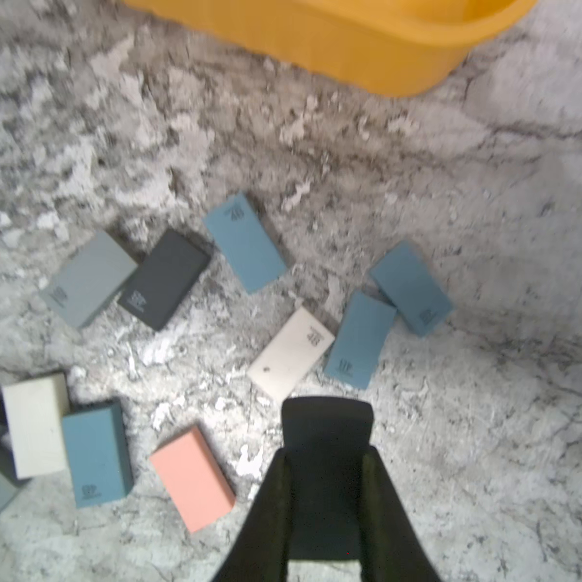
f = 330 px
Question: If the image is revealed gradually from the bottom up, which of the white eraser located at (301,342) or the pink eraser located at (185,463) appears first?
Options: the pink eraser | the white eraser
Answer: the pink eraser

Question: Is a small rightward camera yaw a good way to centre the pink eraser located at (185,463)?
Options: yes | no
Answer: no

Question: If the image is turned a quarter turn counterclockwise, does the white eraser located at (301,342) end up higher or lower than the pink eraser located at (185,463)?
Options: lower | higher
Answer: higher

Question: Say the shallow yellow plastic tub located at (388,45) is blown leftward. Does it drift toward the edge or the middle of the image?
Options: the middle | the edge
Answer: the middle

